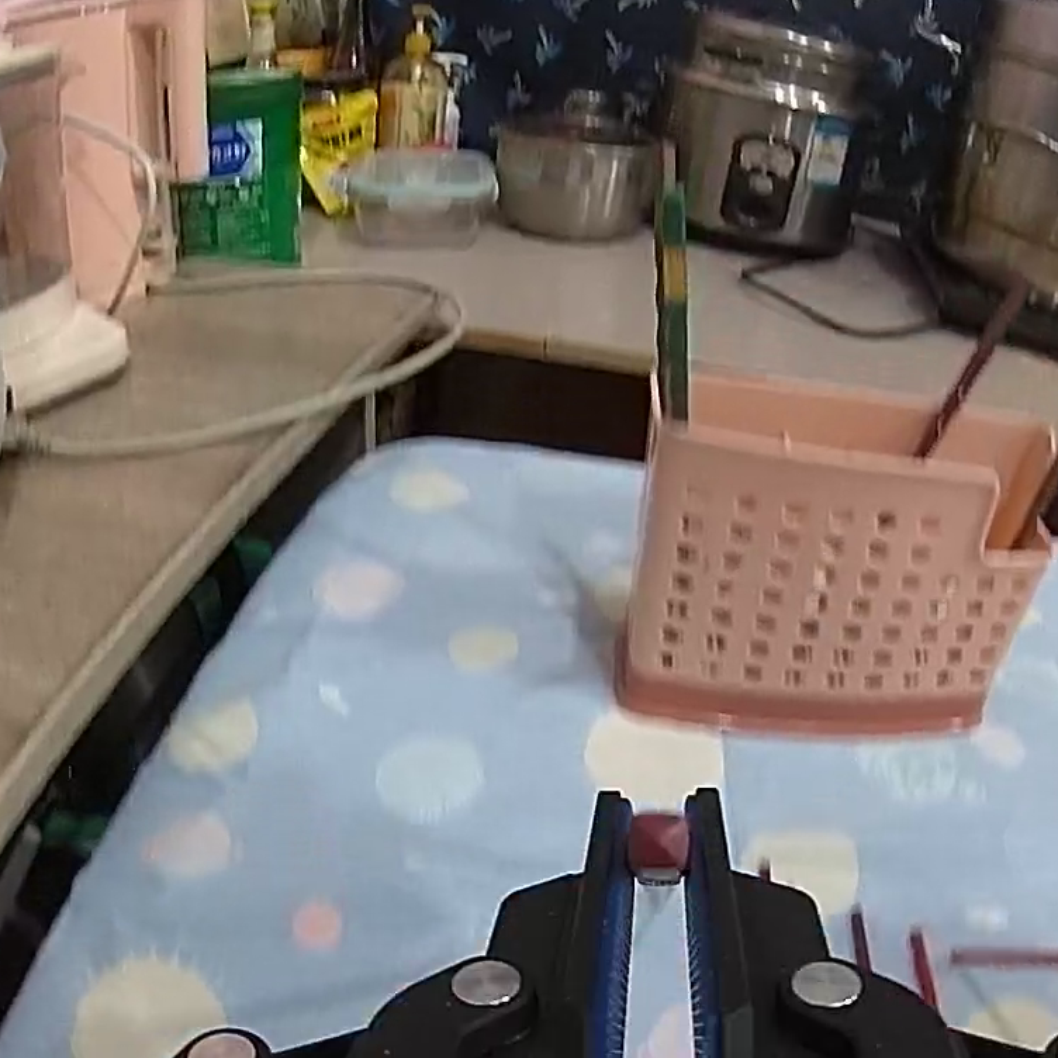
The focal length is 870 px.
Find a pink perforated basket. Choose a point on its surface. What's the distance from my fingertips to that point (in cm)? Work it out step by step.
Where the fingertips would meet: pixel (656, 814), depth ~ 13.1 cm
Pink perforated basket: pixel (822, 581), depth ~ 35.5 cm
Forward = object depth - fingertip depth = 35.5 - 13.1 = 22.4 cm
Right of the fingertips ~ 6.8 cm
Down from the fingertips ~ -3.8 cm
Distance = sqrt(forward**2 + right**2 + down**2) = sqrt(22.4**2 + 6.8**2 + (-3.8)**2) = 23.7 cm
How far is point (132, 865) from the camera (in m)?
0.287
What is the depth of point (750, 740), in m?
0.395
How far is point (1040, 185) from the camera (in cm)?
72.2
